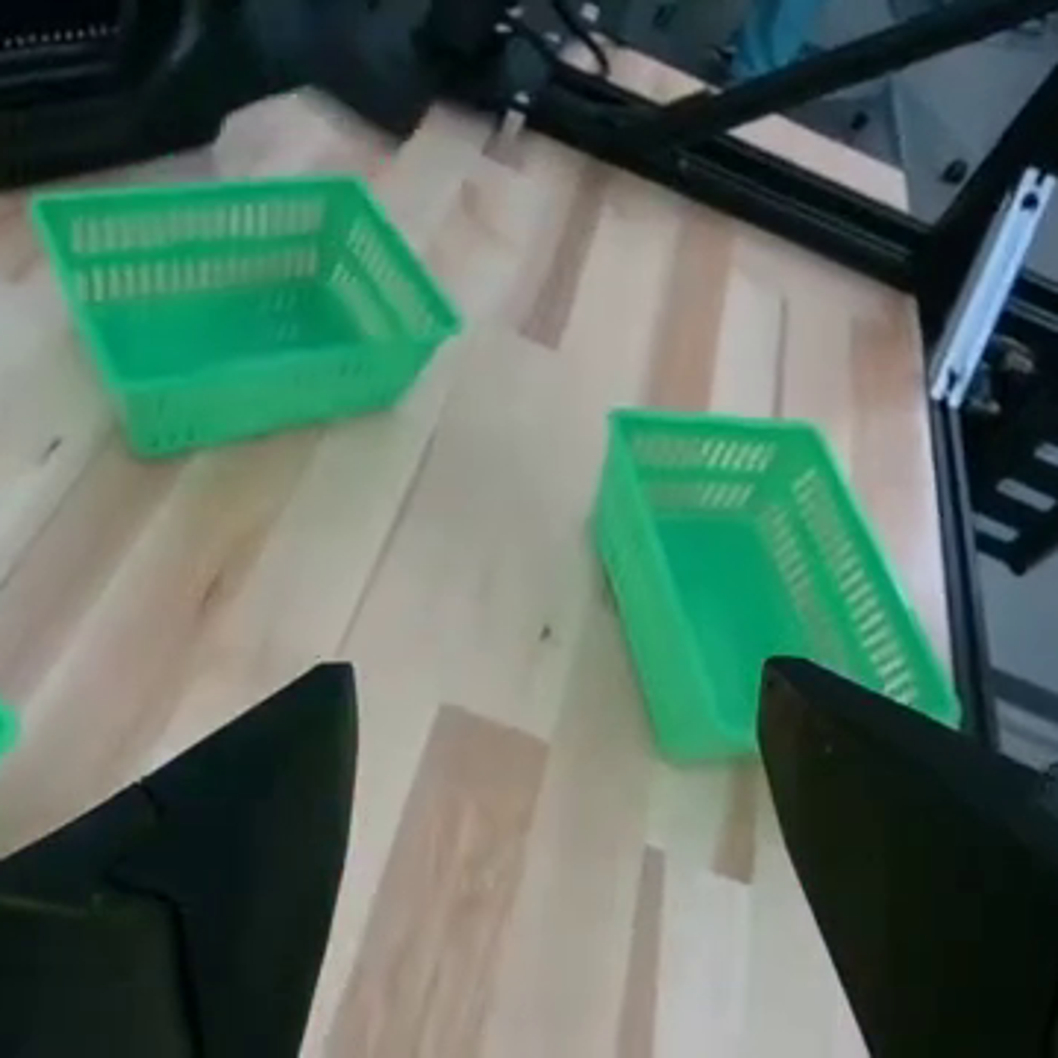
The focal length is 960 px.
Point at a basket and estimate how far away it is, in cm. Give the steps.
Location: (739, 548)
Endpoints: (620, 619), (873, 543)
Span in the image = sqrt((873 - 620)^2 + (619 - 543)^2) = 264 px
True span ≈ 11.6 cm
Depth = focal length * true span / span in the image = 960 * 11.6 / 264 = 42.2 cm
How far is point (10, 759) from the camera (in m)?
0.305
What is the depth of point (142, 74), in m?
0.458
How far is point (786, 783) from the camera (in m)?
0.099
